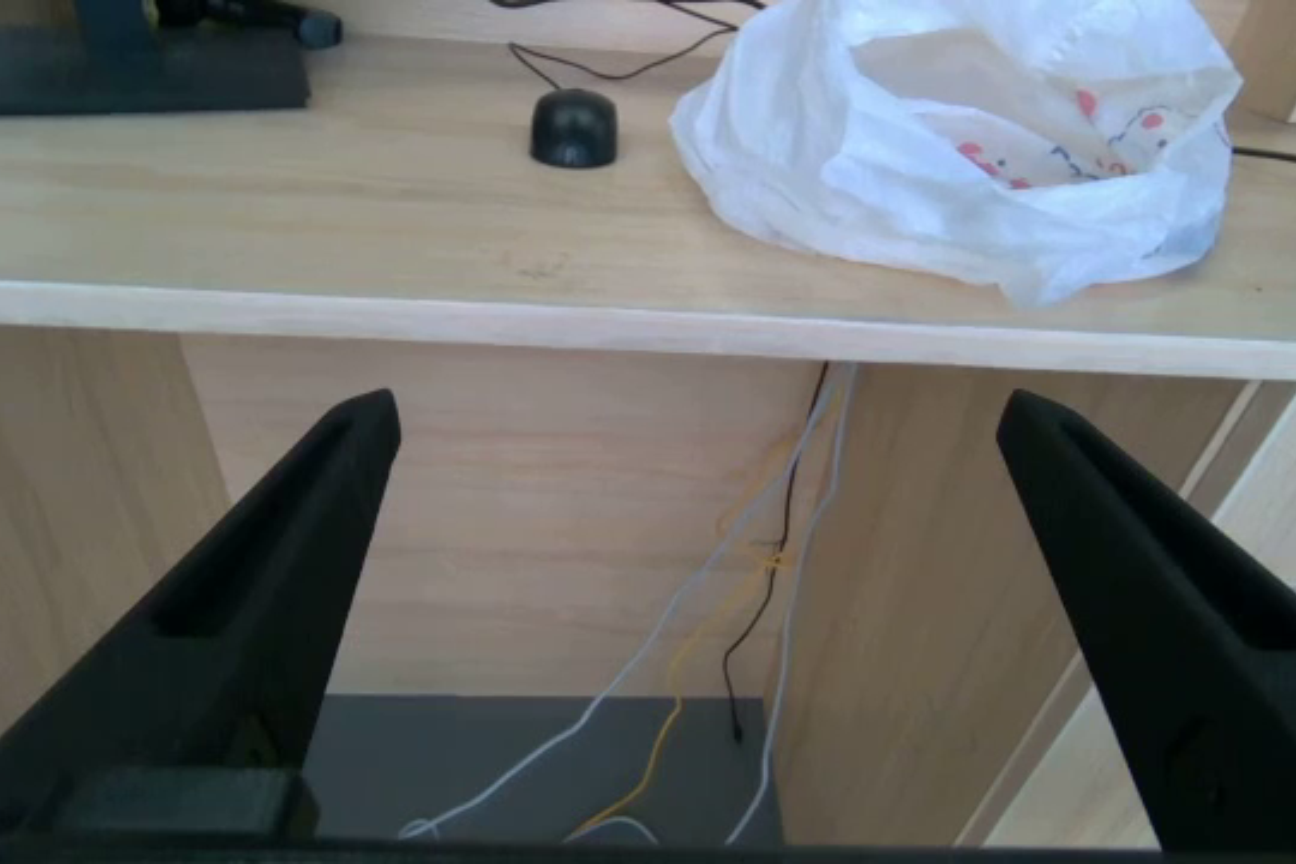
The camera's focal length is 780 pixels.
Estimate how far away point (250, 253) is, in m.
0.339
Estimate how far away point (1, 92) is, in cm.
45.0
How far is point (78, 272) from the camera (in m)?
0.325
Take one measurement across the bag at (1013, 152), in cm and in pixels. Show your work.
Physical span ≈ 28.2 cm
Edges: (680, 152), (1230, 152)
Span in pixels = 1230 − 680 = 550 px
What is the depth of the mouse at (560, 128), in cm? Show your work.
Physical span ≈ 4.7 cm
Edges: (531, 128), (615, 128)
Span in pixels = 615 − 531 = 84 px
Distance = focal length × physical span / span in pixels = 780 × 4.7 / 84 = 43.6 cm
